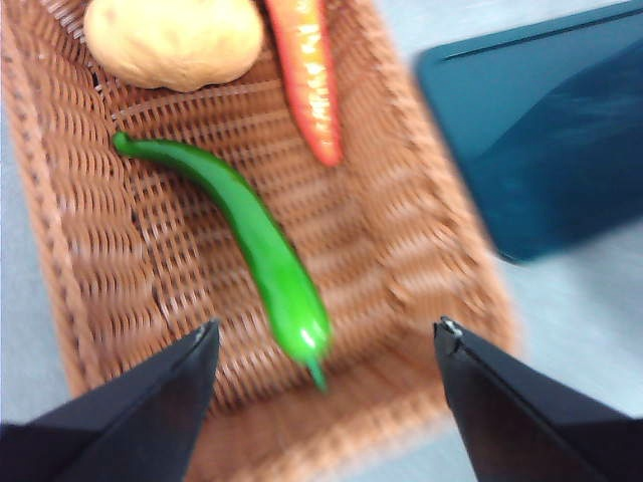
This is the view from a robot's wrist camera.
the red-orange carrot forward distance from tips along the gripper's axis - 16 cm
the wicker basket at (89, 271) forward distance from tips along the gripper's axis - 7 cm
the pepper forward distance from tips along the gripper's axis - 10 cm
